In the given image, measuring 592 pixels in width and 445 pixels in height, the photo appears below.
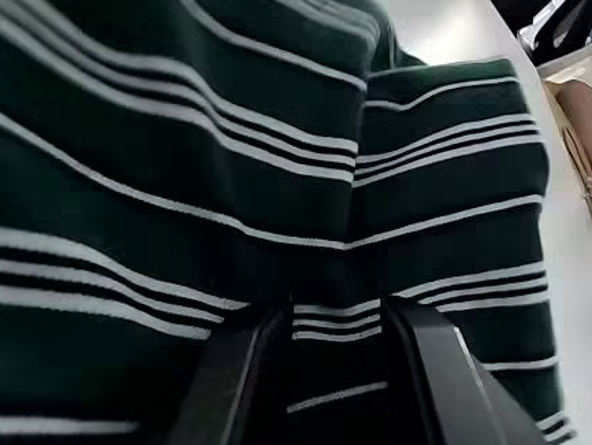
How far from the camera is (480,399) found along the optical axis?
0.181 feet

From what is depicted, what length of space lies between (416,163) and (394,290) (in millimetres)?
48

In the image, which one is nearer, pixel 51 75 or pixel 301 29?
pixel 51 75

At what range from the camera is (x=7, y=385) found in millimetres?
64

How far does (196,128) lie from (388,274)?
5.9 centimetres

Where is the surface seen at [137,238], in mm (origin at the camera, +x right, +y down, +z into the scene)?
(-31, 4, 87)

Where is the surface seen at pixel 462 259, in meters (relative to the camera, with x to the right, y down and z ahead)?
(0.045, 0.010, 0.108)

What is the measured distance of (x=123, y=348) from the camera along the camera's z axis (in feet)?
0.248

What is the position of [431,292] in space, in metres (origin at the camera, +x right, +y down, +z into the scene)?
(0.036, 0.018, 0.105)

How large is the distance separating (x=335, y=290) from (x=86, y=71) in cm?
7.0

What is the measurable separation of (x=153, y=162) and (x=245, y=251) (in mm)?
27

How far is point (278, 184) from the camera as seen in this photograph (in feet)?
0.359

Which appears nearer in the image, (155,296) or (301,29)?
(155,296)

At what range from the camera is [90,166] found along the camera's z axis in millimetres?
86

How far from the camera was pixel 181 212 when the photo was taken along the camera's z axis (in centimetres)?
9.3

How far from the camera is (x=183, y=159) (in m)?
0.094

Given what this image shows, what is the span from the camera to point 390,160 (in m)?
0.139

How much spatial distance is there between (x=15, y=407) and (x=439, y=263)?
9.4 cm

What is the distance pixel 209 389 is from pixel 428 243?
76 millimetres

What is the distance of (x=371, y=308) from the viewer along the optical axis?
10.5 centimetres

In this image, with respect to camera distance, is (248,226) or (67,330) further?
(248,226)
